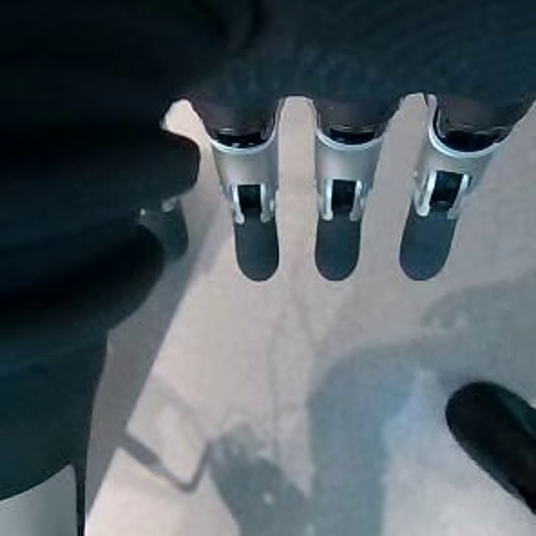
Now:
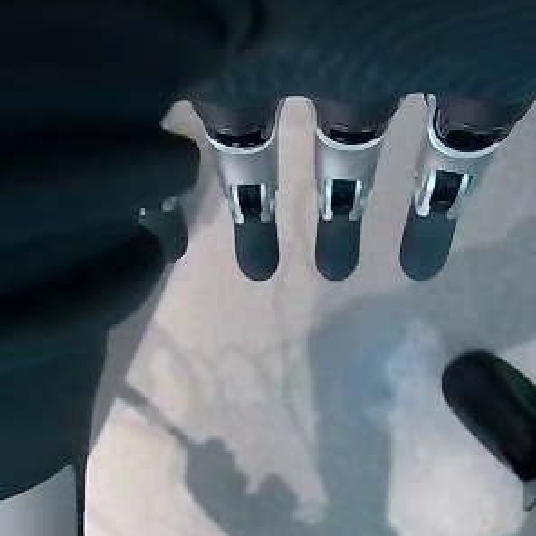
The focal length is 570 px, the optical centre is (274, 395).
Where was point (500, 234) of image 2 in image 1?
[493, 267]
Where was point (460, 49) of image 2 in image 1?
on the gripper
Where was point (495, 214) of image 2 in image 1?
[486, 248]
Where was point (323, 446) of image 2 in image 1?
[327, 487]
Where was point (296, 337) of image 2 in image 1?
[295, 378]
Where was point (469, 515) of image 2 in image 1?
out of view
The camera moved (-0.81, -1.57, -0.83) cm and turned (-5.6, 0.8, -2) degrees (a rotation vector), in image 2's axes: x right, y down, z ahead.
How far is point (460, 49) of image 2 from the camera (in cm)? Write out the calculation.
Same point in image 1: it moves with the camera, so can't triangulate
Estimated depth ≈ 8.3 cm
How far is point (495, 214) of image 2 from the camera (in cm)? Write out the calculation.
Same point in image 1: (486, 248)
Lens distortion: small
Without the rotation = (486, 248) rotated by (5.6, -0.8, 2) degrees = (489, 195)
Shift in y = 195 - 214 = -19 px
Pixels from centre = 195 - 395 = -200 px
Depth = (focal length * move down - pixels from centre * move ahead) / shift = (570 * (-1.57) - (-200) * (-0.83)) / (-19) = (-894.9 - 166) / (-19) = -1060.9 / (-19) = 55.8 cm
